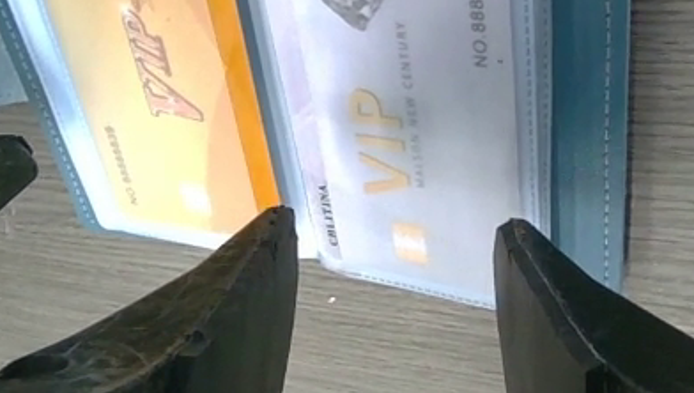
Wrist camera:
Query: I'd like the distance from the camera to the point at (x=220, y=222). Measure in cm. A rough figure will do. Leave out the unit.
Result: 21
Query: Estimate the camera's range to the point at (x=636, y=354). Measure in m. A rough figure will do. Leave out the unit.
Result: 0.08
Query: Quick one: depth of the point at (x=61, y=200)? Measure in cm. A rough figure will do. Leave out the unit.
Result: 25
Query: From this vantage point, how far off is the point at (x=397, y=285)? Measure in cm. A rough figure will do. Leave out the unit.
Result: 19
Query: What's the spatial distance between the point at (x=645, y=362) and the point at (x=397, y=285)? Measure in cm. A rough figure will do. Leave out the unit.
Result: 12
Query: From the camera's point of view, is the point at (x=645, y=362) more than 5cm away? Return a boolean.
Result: True
